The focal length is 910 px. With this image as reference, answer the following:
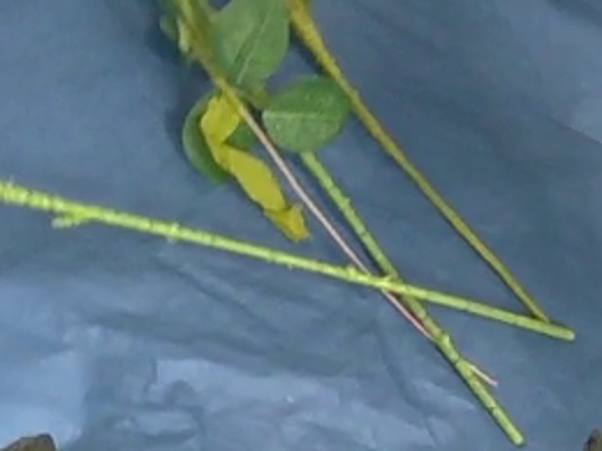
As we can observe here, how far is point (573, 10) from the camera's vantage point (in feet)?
1.76

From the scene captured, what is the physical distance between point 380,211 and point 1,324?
0.599 feet

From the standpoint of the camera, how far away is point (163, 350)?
0.37 metres

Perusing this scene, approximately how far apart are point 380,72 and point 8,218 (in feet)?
0.66

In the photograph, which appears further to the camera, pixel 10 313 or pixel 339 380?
pixel 339 380

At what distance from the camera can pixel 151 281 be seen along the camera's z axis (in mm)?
379

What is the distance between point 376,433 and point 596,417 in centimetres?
12.1

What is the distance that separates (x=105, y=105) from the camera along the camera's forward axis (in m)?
0.41

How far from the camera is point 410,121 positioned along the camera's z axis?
0.47 m

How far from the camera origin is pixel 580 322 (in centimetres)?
45.5

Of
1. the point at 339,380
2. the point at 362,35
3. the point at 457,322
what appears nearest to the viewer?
the point at 339,380

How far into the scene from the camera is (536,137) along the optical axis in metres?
0.49

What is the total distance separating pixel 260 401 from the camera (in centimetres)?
37.7

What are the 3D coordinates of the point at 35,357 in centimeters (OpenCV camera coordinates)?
(-10.3, 5.2, 35.1)

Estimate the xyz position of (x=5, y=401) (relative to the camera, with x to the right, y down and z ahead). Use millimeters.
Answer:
(-112, 67, 341)

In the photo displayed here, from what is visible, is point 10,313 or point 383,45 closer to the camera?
point 10,313

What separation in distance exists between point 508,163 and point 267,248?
6.00 inches

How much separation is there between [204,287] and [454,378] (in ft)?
0.41

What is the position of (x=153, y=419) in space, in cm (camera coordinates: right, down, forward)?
(-5.9, 7.8, 35.7)

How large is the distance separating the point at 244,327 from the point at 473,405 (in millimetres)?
116

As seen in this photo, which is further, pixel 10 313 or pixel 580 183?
pixel 580 183

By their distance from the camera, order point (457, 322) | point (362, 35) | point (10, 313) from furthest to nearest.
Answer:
point (362, 35), point (457, 322), point (10, 313)

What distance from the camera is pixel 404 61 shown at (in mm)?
478
